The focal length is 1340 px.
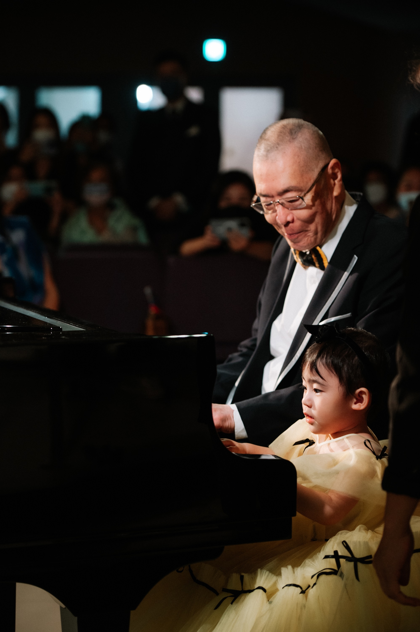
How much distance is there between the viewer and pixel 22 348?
2.04m

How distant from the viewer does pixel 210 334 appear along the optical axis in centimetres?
214

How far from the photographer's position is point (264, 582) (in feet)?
8.00

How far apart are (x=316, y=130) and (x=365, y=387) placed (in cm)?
88

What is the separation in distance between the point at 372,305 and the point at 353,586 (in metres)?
1.05

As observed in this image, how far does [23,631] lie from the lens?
11.6ft

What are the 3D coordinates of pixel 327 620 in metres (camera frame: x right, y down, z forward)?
(0.20, 0.52, 2.31)

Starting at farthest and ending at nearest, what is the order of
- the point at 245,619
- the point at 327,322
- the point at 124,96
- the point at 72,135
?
the point at 124,96 → the point at 72,135 → the point at 327,322 → the point at 245,619

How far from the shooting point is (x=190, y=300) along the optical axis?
7734 mm

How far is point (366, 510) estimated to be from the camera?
264cm

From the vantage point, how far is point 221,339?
7.65m

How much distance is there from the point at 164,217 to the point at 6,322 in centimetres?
602

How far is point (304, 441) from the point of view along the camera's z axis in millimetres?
3031

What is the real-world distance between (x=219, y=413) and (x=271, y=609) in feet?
3.46

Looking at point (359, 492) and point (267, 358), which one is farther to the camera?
point (267, 358)

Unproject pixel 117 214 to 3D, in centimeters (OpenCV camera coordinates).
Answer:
(-60, -66, 866)

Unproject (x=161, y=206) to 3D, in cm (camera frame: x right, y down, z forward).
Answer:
(-32, -72, 880)

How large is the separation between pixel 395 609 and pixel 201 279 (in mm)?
5361

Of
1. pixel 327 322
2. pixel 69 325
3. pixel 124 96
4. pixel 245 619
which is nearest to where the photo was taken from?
pixel 245 619

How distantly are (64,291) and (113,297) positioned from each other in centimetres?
30

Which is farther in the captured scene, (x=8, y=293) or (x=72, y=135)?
(x=72, y=135)

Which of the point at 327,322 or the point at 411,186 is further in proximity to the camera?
the point at 411,186

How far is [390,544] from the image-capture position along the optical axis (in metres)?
1.92
